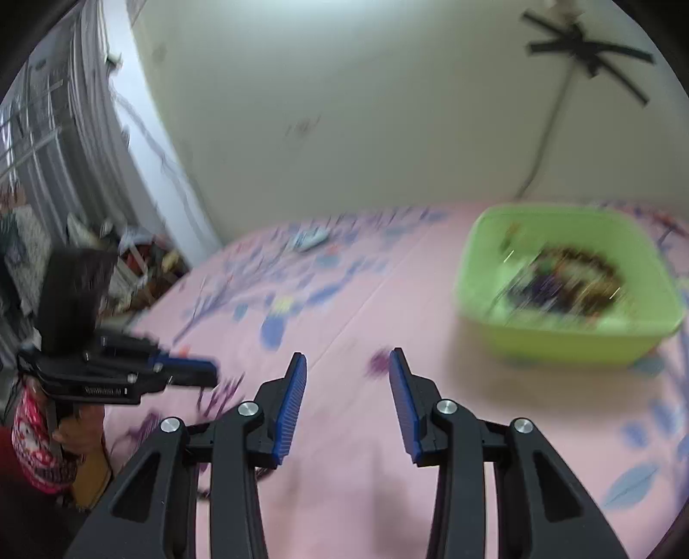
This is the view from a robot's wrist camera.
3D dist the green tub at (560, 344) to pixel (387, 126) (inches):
15.6
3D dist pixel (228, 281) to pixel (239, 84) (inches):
17.7
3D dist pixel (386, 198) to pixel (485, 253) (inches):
11.3
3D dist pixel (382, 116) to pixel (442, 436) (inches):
17.3
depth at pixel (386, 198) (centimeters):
46.5
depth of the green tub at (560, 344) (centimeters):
11.7
